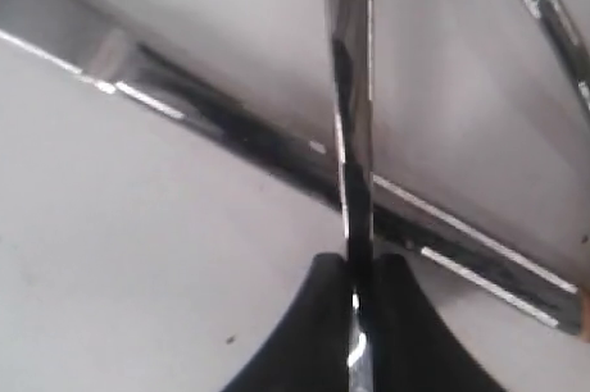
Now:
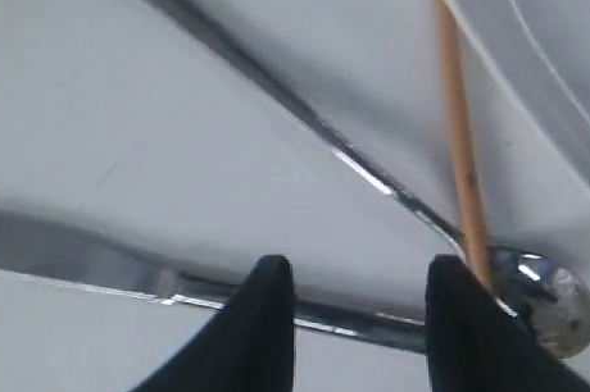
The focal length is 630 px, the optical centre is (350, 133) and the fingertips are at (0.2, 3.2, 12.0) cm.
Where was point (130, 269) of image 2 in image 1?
[61, 15]
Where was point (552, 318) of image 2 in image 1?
out of view
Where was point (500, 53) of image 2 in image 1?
out of view
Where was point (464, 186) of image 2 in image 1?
out of view
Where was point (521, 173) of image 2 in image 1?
out of view
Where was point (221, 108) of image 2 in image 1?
out of view
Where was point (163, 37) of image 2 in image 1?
out of view
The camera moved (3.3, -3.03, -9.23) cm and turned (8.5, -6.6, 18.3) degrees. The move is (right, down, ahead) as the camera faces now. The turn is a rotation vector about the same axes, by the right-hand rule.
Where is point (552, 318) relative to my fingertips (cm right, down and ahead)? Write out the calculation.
Match in image 1: out of view, so can't triangulate
Depth by eye ≈ 19.4 cm
Right of the camera = (x − centre x) × depth ÷ focal length = (552 − 350) × 19.4 ÷ 630 = 6.2 cm
Down from the camera = (y − centre y) × depth ÷ focal length = (318 − 133) × 19.4 ÷ 630 = 5.7 cm
Offset = (right, down, depth) − fingertips = (6.2, 5.7, 19.4) − (0.2, 3.2, 12.0) = (6.0, 2.5, 7.4) cm
Would closing now pinch that exact spot? no
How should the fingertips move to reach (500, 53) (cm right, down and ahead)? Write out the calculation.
Match in image 1: out of view, so can't triangulate
Depth by eye ≈ 21.9 cm
Right of the camera = (x − centre x) × depth ÷ focal length = (500 − 350) × 21.9 ÷ 630 = 5.2 cm
Down from the camera = (y − centre y) × depth ÷ focal length = (53 − 133) × 21.9 ÷ 630 = -2.8 cm
Offset = (right, down, depth) − fingertips = (5.2, -2.8, 21.9) − (0.2, 3.2, 12.0) = (5.0, -6.0, 9.9) cm
Would closing now pinch that exact spot? no
